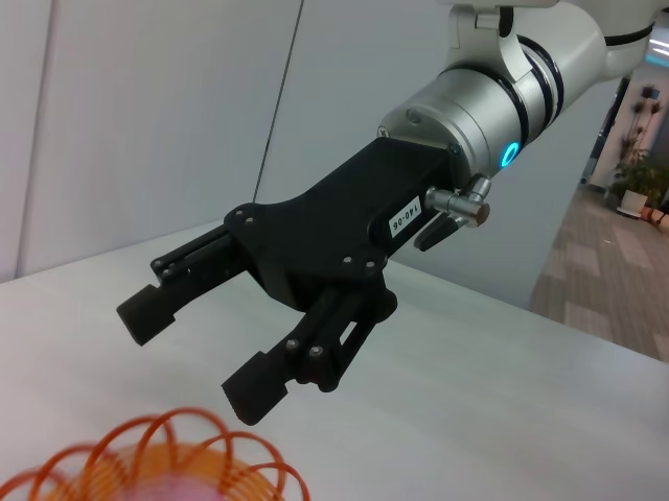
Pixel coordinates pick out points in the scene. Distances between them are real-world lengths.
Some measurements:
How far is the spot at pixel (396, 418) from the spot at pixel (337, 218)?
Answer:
256 mm
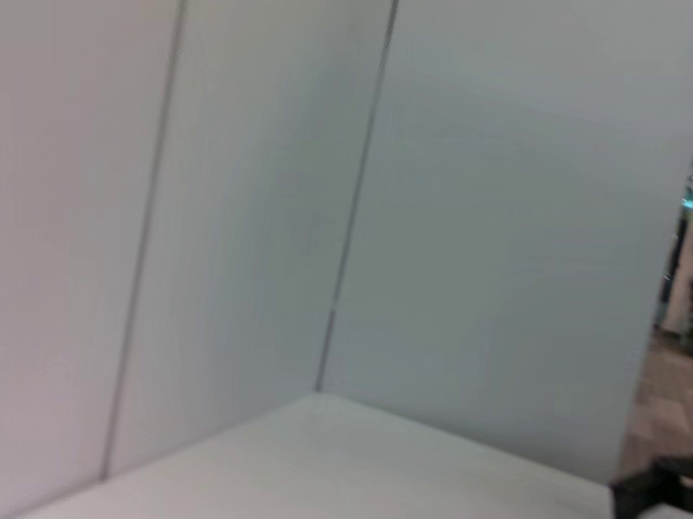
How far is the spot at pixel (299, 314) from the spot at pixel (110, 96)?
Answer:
401 mm
